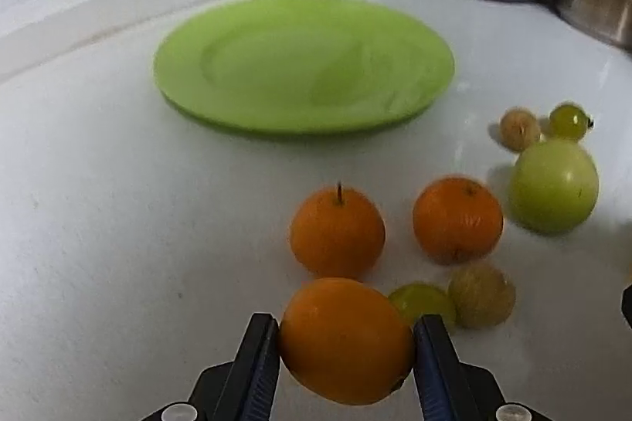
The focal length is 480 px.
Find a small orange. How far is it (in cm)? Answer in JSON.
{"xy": [456, 216], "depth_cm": 20.1}
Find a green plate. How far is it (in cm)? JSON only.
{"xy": [266, 63], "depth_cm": 33.9}
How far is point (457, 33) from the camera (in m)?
0.418
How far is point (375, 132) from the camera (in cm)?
29.1
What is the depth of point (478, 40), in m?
0.412
